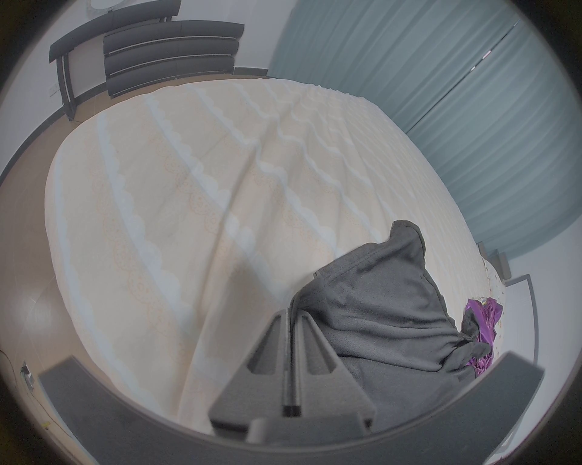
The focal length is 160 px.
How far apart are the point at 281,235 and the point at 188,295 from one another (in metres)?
0.090

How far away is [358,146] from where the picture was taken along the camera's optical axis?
30.1 centimetres

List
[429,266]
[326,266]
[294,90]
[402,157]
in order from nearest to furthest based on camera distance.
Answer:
[326,266] → [429,266] → [294,90] → [402,157]

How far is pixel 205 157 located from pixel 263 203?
0.081 m

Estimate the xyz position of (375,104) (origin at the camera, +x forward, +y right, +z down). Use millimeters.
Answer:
(1001, 729, -1090)

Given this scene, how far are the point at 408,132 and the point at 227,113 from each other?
1493 mm

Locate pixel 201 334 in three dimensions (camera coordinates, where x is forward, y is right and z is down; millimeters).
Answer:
(87, -60, 70)

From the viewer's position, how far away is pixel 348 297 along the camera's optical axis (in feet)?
0.424

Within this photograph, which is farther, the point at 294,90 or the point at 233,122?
the point at 294,90

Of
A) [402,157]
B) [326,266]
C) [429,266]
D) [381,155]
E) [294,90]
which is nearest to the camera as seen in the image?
[326,266]

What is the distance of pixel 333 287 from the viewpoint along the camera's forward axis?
12.7 centimetres

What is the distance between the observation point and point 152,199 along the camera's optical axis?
0.347ft

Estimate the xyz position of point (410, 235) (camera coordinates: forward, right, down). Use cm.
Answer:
(20.2, 18.2, 0.5)

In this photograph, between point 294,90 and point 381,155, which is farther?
point 381,155

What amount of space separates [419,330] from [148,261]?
288 millimetres

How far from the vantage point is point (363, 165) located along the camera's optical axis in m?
0.266

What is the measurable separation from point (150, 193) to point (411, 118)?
162.0 centimetres

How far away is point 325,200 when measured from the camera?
0.184 meters

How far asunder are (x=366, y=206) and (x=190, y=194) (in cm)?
22.0

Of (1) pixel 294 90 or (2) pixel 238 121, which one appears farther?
(1) pixel 294 90

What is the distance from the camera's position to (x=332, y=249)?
160 mm

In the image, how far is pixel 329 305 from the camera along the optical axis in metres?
0.118

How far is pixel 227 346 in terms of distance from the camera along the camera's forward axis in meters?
0.091
